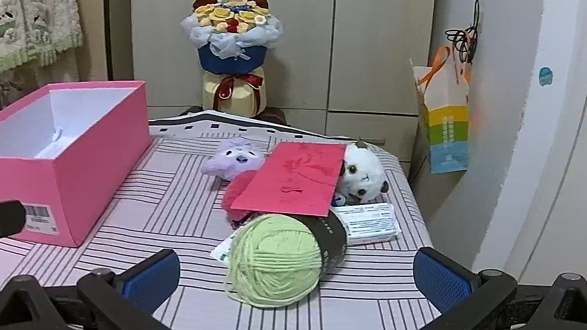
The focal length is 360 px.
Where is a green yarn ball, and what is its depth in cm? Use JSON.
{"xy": [274, 259], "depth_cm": 28.4}
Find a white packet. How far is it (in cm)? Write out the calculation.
Pixel: (368, 222)
Edges: (365, 204), (370, 243)
Span in the image = sqrt((370 - 365)^2 + (243 - 204)^2) = 39 px
True span: about 4.5 cm
Depth = focal length * true span / span in the image = 360 * 4.5 / 39 = 41.5 cm
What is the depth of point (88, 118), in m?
0.561
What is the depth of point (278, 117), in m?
1.156
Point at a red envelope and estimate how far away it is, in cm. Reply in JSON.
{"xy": [295, 181], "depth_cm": 37.1}
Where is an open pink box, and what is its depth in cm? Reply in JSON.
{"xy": [47, 169], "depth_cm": 29.6}
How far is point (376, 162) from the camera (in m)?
0.450
